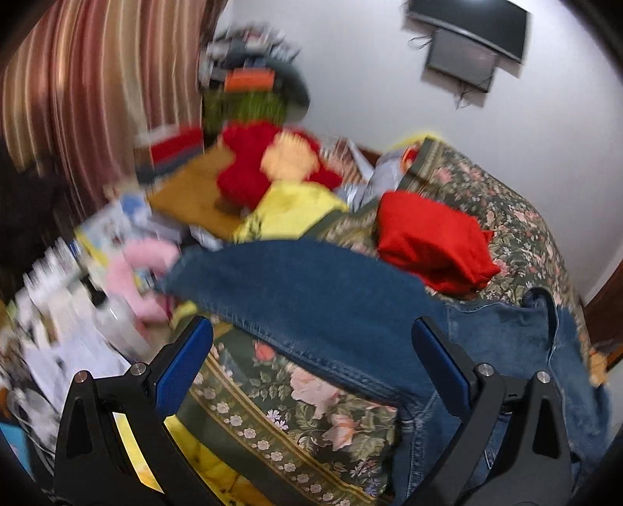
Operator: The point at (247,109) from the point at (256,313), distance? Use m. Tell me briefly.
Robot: Taking depth into account, the point at (247,109) and the point at (256,313) are 1.300 meters apart.
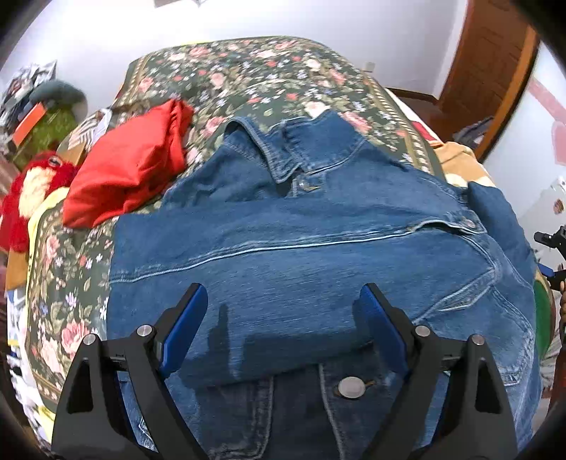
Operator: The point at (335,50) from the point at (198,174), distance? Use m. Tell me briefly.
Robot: Taking depth into account, the point at (335,50) and the point at (198,174) are 1.541 meters apart.
